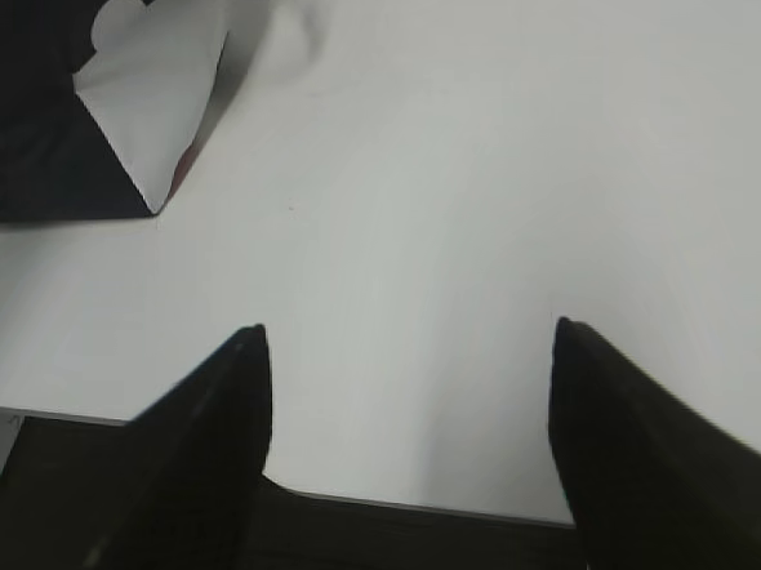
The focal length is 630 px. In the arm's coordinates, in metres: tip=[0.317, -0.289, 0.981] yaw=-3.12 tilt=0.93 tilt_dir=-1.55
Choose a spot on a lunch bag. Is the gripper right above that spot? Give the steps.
Lunch bag: at (78, 106)
Where the gripper would land: (399, 503)
Error right in the image ≈ -0.181 m
Error up in the image ≈ 0.205 m
Image right, in the arm's axes = (cos(yaw), sin(yaw)) = (cos(-3.12), sin(-3.12)) = (-1.000, -0.022)
Image up, in the arm's axes = (-sin(yaw), cos(yaw)) = (0.022, -1.000)
Move = error right × image right + error up × image up = -0.181 × (-1.000, -0.022) + 0.205 × (0.022, -1.000) = (0.186, -0.201) m
Target = tip + move = (0.317, -0.289) + (0.186, -0.201) = (0.503, -0.490) m
Distance to move = √(0.186² + (-0.201)²) = 0.274 m
Lined up (within 0.02 m)? 0.274 ≥ 0.02, so no
